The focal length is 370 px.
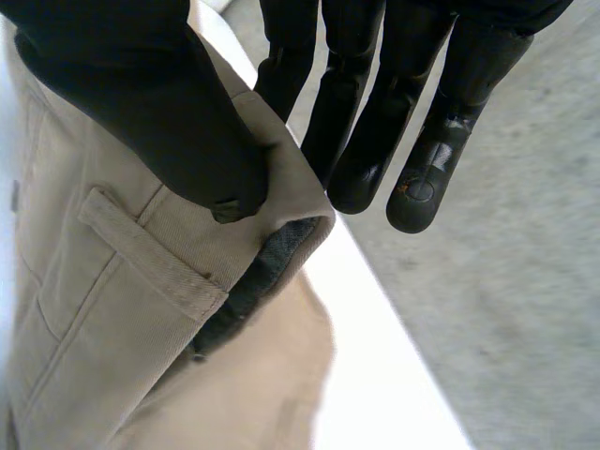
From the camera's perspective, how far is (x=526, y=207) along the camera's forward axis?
0.625 metres

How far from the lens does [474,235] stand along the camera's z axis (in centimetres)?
66.5

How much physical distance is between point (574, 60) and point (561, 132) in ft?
0.379

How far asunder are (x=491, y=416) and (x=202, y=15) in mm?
1005

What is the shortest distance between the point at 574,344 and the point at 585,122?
35.8 cm

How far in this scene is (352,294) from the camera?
616 millimetres

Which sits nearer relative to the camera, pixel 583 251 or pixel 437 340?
pixel 583 251

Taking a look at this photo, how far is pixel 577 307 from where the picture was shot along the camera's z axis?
1.931 feet

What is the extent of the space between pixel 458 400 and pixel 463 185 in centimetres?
39.9

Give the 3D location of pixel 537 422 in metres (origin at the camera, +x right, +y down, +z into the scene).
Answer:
(0.406, 0.338, 0.617)

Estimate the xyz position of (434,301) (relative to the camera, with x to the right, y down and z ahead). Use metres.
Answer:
(0.262, 0.151, 0.700)

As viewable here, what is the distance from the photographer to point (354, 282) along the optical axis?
0.656m

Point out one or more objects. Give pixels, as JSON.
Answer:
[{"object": "waistband", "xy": [273, 267]}]

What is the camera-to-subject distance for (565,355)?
23.51 inches

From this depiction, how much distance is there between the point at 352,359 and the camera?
50.0 centimetres

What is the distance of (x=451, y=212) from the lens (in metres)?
0.685

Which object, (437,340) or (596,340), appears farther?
(437,340)
